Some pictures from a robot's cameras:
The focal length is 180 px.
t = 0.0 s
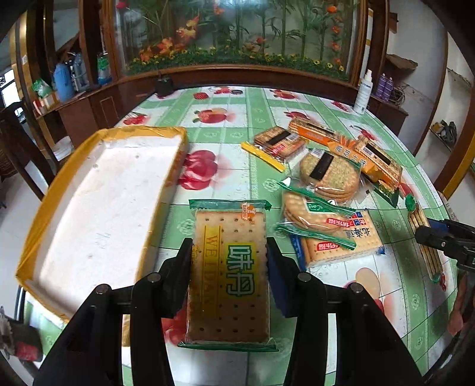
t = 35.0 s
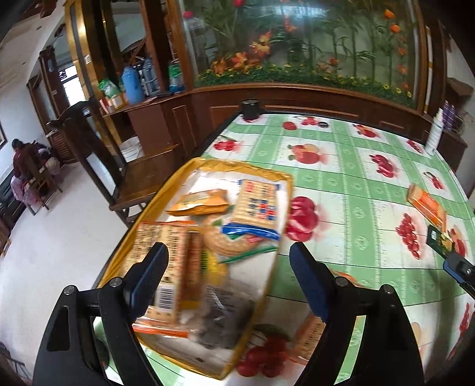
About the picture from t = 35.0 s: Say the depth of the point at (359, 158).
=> About 0.340 m from the camera.
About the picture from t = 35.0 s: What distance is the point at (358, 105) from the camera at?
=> Around 0.877 m.
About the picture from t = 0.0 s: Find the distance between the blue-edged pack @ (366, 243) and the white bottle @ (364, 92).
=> Around 0.563 m, point to point.
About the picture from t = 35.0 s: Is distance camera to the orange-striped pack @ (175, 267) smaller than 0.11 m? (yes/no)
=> No
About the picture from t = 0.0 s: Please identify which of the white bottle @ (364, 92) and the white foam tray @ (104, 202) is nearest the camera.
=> Closer: the white foam tray
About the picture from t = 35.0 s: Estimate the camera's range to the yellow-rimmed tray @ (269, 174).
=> The yellow-rimmed tray @ (269, 174) sits about 0.293 m away.
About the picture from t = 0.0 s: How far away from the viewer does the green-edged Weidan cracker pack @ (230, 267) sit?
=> I'd say 0.099 m.
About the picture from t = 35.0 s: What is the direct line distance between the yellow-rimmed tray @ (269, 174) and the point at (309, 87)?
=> My estimate is 1.017 m.
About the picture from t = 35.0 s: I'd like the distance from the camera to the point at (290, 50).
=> That's 0.854 m.
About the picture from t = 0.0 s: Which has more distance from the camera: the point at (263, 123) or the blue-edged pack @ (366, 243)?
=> The point at (263, 123) is deeper.
